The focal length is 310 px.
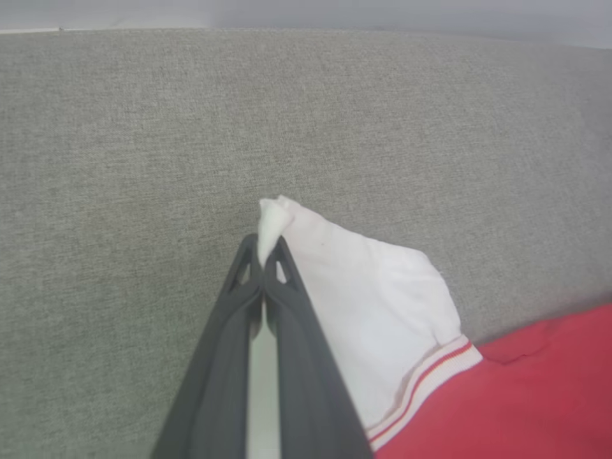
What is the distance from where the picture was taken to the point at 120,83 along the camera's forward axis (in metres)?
0.168

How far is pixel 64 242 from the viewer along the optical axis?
5.43 inches

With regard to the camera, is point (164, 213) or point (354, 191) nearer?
point (164, 213)

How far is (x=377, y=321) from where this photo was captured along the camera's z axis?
0.180 m

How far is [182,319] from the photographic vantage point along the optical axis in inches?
5.81

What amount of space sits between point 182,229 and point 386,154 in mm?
137

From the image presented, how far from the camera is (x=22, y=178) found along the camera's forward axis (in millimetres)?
138

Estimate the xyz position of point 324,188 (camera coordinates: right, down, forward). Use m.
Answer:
(0.011, -0.025, 0.189)

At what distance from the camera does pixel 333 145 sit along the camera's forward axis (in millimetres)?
200

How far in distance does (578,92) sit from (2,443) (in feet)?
1.623

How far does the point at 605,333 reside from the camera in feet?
0.782

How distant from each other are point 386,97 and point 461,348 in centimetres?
17.3

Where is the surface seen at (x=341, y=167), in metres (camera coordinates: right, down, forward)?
(0.022, -0.039, 0.197)

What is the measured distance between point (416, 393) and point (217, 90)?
21.3 cm

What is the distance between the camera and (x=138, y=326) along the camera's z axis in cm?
14.1

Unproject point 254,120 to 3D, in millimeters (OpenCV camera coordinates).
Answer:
(-32, -67, 188)

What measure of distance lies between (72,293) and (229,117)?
0.125 meters

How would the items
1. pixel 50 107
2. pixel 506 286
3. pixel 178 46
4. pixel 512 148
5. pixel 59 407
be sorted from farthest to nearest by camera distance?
1. pixel 512 148
2. pixel 506 286
3. pixel 178 46
4. pixel 50 107
5. pixel 59 407

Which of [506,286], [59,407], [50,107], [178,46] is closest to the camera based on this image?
[59,407]

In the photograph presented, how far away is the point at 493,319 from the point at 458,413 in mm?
62

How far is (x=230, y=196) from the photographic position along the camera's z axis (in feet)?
0.556

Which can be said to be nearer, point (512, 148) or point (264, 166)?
point (264, 166)

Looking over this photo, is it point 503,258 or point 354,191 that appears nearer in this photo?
point 354,191
